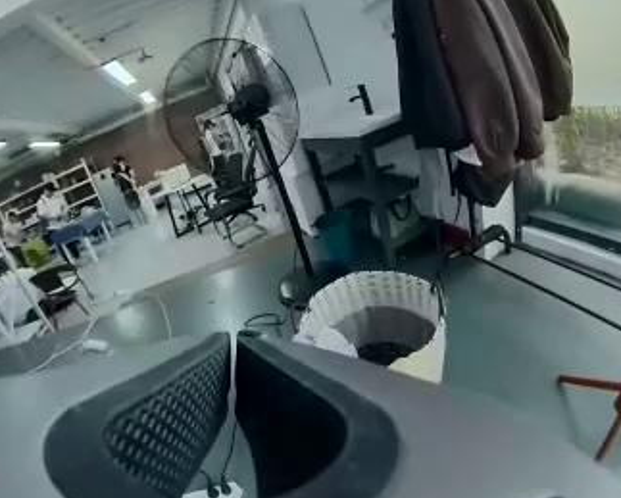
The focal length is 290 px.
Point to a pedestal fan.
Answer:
(239, 100)

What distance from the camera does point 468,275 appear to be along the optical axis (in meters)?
1.387

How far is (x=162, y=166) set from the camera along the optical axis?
4.779 m

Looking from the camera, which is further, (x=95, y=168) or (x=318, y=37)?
(x=95, y=168)

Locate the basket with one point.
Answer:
(375, 314)

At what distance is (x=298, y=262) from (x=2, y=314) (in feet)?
8.933

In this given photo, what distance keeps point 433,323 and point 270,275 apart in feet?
3.941

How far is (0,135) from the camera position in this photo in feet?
8.555

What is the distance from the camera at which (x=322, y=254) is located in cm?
193.4

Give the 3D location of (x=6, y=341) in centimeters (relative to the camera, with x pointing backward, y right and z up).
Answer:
(-165.5, -249.3, -97.0)

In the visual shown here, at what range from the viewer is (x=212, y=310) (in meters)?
1.688

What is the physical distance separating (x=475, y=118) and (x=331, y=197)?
1303 mm

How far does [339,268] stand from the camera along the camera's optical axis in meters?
1.695

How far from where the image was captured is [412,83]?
83.8 cm

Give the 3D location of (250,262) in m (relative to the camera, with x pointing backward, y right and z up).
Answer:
(-2.124, -0.431, -0.106)

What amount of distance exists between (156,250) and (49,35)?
294.3 cm

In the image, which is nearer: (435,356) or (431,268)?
(435,356)

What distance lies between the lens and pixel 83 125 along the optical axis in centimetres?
376.2

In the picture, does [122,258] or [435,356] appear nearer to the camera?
[435,356]
